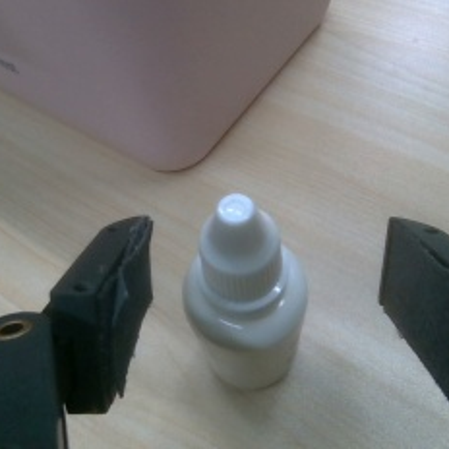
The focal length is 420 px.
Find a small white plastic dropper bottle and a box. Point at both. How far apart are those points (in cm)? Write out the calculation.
Small white plastic dropper bottle: at (246, 287), depth ≈ 8.9 cm
Box: at (148, 60), depth ≈ 13.5 cm
Difference across the image ≈ 7.2 cm
Depth difference = 13.5 − 8.9 = 4.6 cm
Total distance = √(difference across the image² + depth difference²) = √(7.2² + 4.6²) = 8.5 cm
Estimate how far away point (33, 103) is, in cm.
20.8
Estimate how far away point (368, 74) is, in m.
0.205
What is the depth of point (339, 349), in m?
0.141
